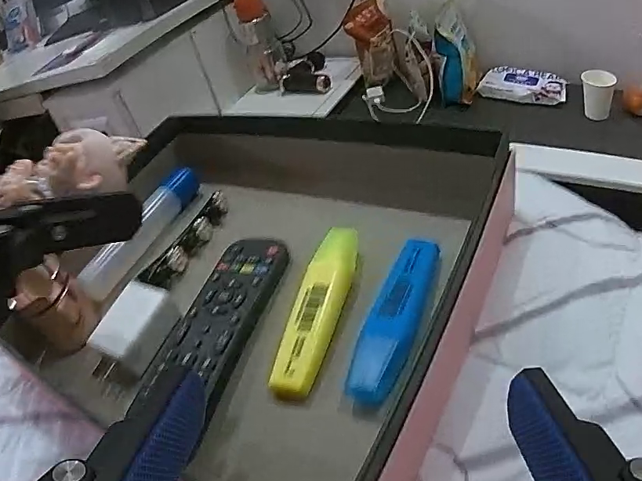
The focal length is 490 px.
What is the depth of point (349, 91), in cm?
108.9
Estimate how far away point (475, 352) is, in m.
0.230
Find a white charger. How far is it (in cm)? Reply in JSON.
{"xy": [132, 329], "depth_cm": 25.5}
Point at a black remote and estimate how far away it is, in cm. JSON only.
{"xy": [218, 317], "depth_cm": 25.9}
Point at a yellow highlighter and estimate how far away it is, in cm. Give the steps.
Pixel: (316, 313)
Edges: (291, 305), (337, 323)
Apparent size = √((337 - 291)² + (323 - 305)²) = 49 px
True size ≈ 2.6 cm
Distance from the camera = focal length × true size / apparent size = 490 × 2.6 / 49 = 26.0 cm
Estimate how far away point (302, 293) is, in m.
0.258
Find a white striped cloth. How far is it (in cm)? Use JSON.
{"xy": [582, 341], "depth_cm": 21.7}
